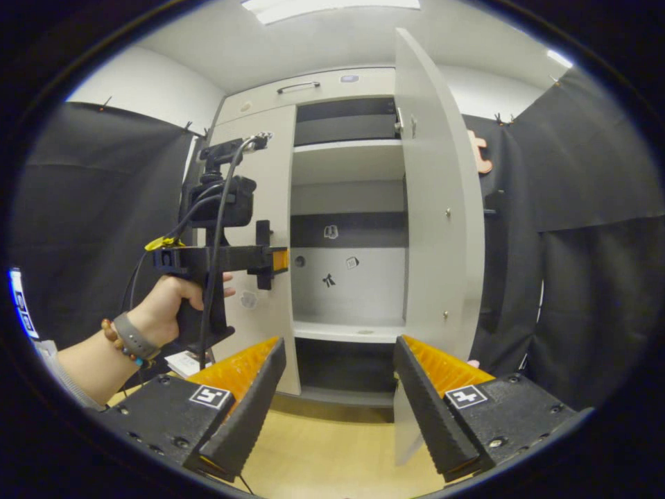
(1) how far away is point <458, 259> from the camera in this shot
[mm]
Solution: Roughly 154 millimeters.
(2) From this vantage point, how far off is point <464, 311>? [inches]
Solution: Roughly 5.4 inches.
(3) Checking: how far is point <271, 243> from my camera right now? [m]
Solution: Roughly 0.435 meters.
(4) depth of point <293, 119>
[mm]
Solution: Roughly 432 millimeters.
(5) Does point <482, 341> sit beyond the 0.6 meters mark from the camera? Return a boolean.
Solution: True
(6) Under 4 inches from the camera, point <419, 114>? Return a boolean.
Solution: False
